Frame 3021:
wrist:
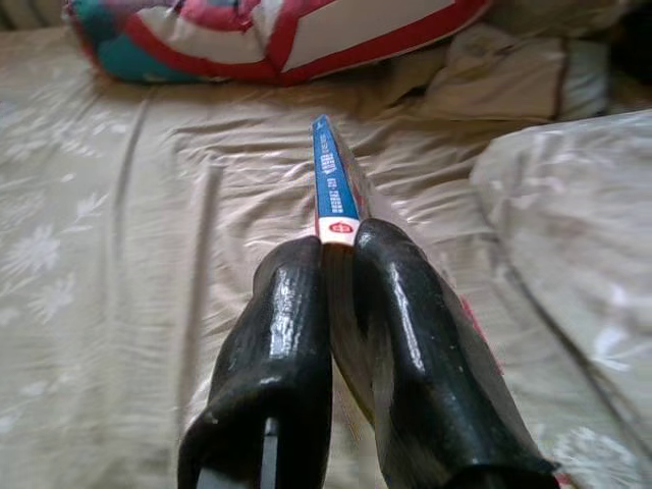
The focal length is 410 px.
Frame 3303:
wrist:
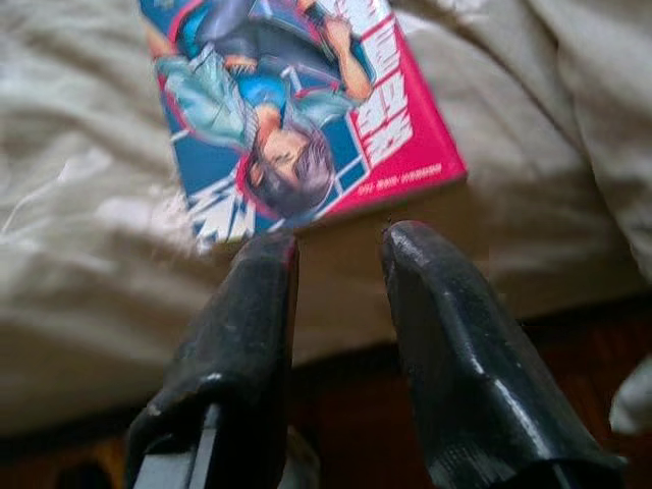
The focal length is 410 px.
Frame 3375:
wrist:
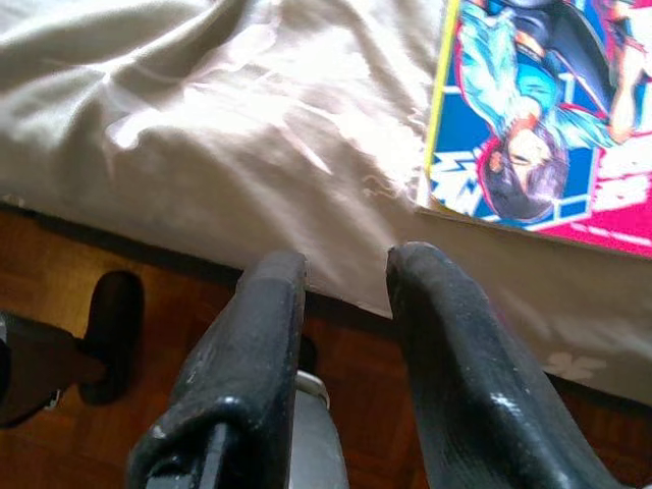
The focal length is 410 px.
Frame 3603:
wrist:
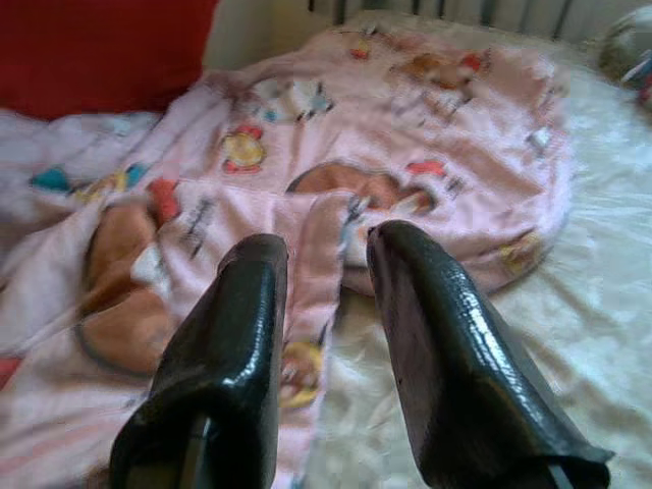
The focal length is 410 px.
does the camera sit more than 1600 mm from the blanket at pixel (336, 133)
no

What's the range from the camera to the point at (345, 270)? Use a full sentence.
The point at (345, 270) lies at roughly 448 mm from the camera.

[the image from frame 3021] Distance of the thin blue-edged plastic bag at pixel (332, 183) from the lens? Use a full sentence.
The range from the camera to the thin blue-edged plastic bag at pixel (332, 183) is 120 mm.

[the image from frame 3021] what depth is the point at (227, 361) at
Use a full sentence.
In camera coordinates, the point at (227, 361) has a depth of 63 mm.

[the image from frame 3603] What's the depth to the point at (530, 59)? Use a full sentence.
Seen from the camera, the point at (530, 59) lies at a depth of 901 mm.

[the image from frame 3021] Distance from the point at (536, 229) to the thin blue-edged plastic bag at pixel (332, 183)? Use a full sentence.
The estimated distance from the point at (536, 229) to the thin blue-edged plastic bag at pixel (332, 183) is 414 mm.

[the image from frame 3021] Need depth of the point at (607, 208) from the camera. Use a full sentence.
From where the picture was taken, the point at (607, 208) is about 409 mm away.

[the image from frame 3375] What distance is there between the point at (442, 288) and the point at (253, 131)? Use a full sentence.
The distance from the point at (442, 288) to the point at (253, 131) is 198 mm.

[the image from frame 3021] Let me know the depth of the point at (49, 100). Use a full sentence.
Along the camera's viewing axis, the point at (49, 100) is 910 mm out.

